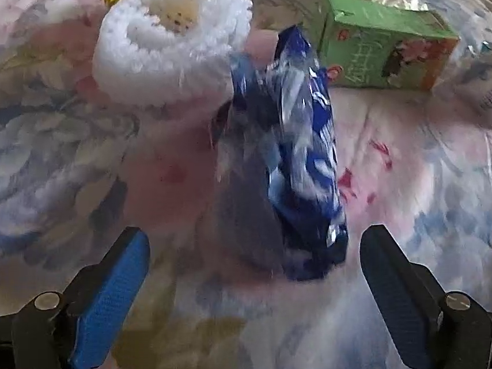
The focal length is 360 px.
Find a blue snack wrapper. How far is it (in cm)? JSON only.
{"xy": [276, 143], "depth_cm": 12.0}
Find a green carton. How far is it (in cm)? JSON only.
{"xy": [366, 44], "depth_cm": 18.6}
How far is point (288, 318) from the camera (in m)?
0.13
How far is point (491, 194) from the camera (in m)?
0.17
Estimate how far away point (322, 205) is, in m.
0.11
